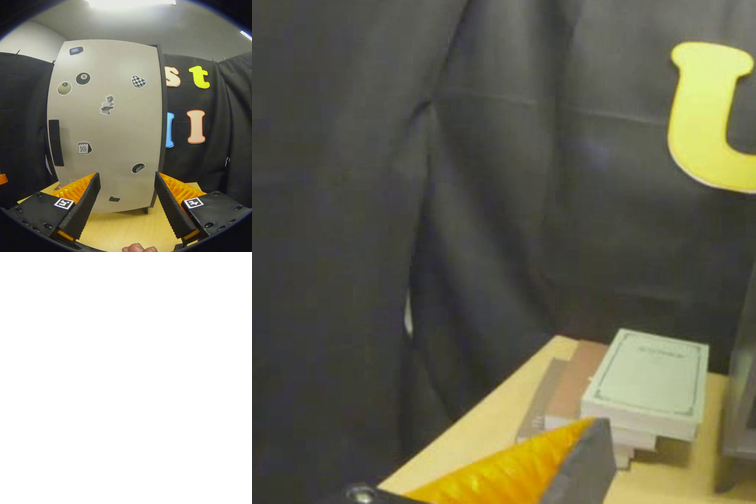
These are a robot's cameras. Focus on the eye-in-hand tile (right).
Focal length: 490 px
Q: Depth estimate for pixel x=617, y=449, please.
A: Somewhere near 65.7 cm.
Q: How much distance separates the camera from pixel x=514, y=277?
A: It's roughly 106.9 cm from the lens.
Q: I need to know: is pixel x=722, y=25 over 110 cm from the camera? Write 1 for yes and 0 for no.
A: 0
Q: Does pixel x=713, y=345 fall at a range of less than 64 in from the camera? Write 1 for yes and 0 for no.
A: 1
